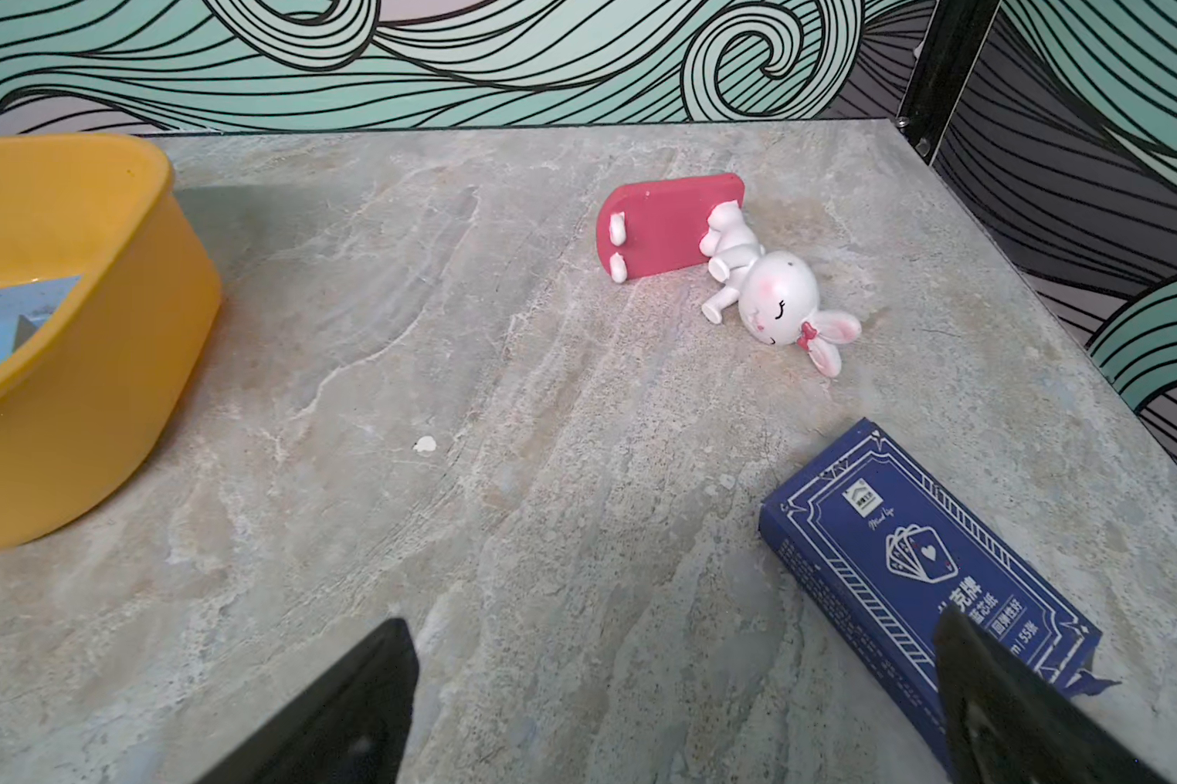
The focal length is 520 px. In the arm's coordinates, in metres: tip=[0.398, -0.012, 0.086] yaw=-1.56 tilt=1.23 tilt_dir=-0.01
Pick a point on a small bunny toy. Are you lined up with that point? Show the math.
Small bunny toy: pixel (770, 285)
Going straight down, the gripper lands at: (644, 738)
Error right in the picture ≈ 0.052 m
Error up in the picture ≈ 0.159 m
Picture right, in the arm's axes = (cos(yaw), sin(yaw)) = (cos(-1.56), sin(-1.56)) = (0.011, -1.000)
Picture up, in the arm's axes = (-sin(yaw), cos(yaw)) = (1.000, 0.011)
Move = error right × picture right + error up × picture up = 0.052 × (0.011, -1.000) + 0.159 × (1.000, 0.011) = (0.160, -0.050) m
New position = tip + move = (0.398, -0.012) + (0.160, -0.050) = (0.558, -0.062) m
Distance to move = √(0.160² + (-0.050)²) = 0.168 m
Lined up (within 0.02 m)? 0.168 ≥ 0.02, so no
